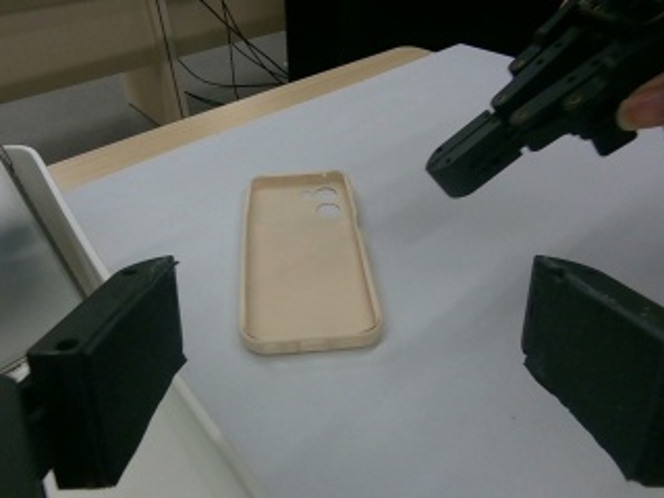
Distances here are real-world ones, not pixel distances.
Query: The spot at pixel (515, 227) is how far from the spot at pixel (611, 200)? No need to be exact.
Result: About 4 inches.
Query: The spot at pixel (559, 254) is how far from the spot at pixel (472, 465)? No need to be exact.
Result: About 7 inches.
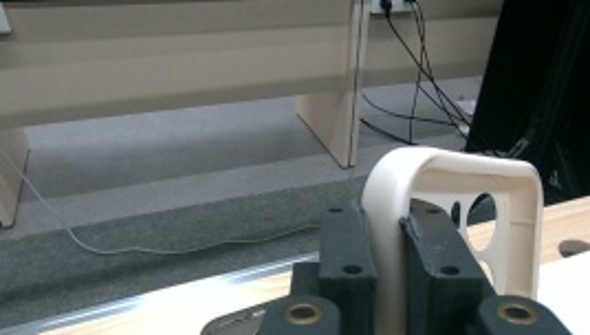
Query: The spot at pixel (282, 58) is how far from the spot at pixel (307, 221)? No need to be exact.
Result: About 22 inches.
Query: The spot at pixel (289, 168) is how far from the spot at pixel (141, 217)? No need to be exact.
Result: About 23 inches.
